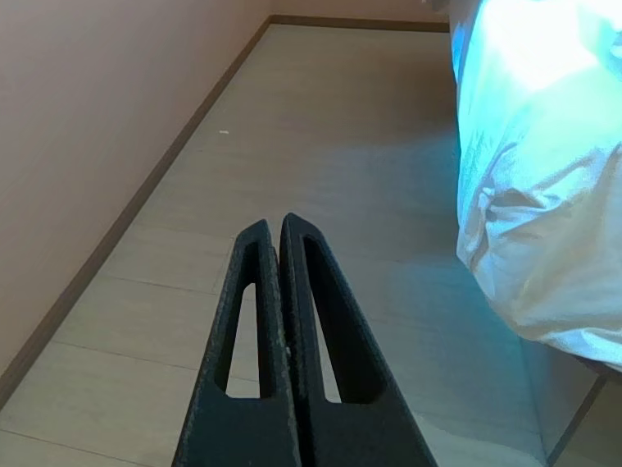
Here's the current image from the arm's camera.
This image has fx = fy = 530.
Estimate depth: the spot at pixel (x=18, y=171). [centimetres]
Roughly 76.9 centimetres from the viewpoint.
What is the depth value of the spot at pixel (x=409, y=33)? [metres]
2.425 metres.
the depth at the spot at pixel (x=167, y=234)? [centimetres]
The camera is 117.9 centimetres from the spot at pixel (x=167, y=234).
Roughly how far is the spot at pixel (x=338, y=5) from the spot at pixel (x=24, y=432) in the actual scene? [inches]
I'd say 86.0 inches.
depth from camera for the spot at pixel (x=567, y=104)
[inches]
Approximately 21.8 inches.
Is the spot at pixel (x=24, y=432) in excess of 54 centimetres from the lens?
Yep
